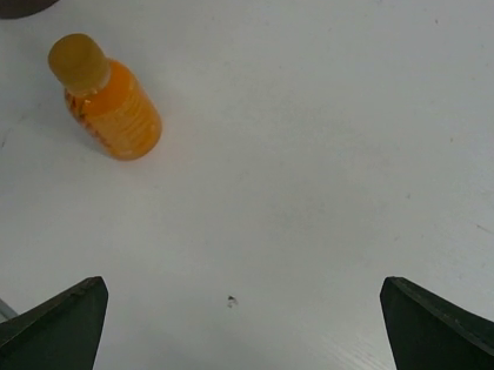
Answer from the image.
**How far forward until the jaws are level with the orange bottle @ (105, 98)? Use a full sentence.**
In the gripper's forward direction, the gap from the tips to the orange bottle @ (105, 98) measures 23.2 cm.

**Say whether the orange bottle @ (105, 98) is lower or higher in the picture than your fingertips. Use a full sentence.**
The orange bottle @ (105, 98) is higher in the picture.

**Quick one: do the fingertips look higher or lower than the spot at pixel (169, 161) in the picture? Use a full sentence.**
In the picture, the fingertips appear lower than the spot at pixel (169, 161).

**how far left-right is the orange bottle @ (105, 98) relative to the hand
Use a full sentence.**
The TCP must translate sideways to align with the orange bottle @ (105, 98), by 10.9 cm left.

